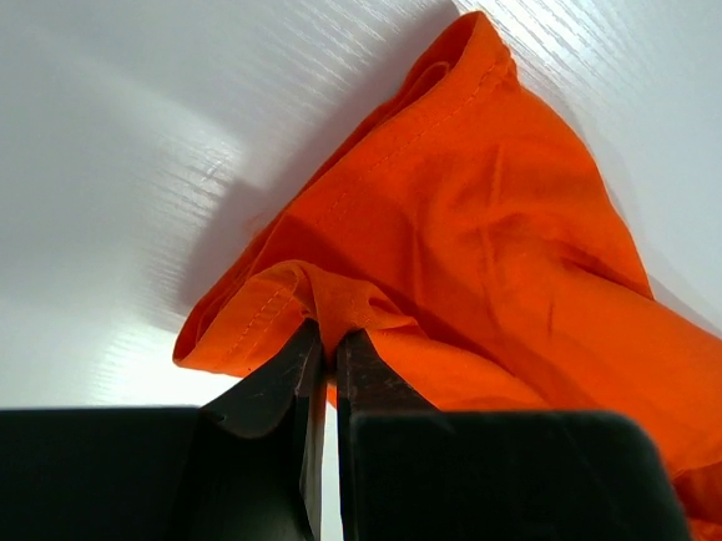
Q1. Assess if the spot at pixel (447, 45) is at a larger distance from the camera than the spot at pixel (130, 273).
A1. no

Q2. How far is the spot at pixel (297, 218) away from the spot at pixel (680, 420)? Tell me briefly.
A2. The distance is about 12.2 inches.

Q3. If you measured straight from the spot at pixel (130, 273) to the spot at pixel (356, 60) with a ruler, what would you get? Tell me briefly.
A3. 4.4 inches or so.

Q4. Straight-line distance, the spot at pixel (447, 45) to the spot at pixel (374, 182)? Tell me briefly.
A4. They're about 1.9 inches apart.

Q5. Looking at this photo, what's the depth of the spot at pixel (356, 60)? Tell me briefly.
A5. It's about 5.9 inches away.

